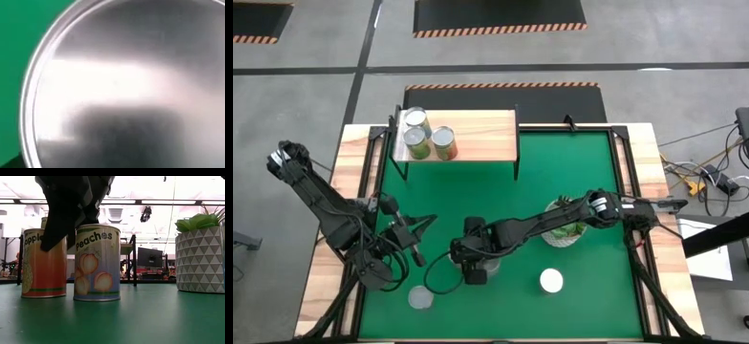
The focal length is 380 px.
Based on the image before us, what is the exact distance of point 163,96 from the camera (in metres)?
0.081

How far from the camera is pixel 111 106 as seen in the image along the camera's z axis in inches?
3.17

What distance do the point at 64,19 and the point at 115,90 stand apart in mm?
19

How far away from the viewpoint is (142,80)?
3.18 inches

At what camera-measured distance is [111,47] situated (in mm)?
81

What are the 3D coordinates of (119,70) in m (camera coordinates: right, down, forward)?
(0.002, -0.003, 0.081)

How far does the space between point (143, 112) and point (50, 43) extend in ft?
0.081

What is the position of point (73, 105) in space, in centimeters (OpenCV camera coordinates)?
(-0.8, 0.5, 8.0)

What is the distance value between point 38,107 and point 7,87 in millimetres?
105

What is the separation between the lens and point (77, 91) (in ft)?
0.264

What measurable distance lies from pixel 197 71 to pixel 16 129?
11.7 cm

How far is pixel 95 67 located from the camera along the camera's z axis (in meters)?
0.081

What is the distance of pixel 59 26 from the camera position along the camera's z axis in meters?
0.081

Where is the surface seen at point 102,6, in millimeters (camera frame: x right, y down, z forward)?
(-2, -17, 82)

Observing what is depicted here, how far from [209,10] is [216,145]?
3.0cm

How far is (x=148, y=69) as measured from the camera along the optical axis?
0.081m

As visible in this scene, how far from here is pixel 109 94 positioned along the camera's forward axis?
8.1 cm
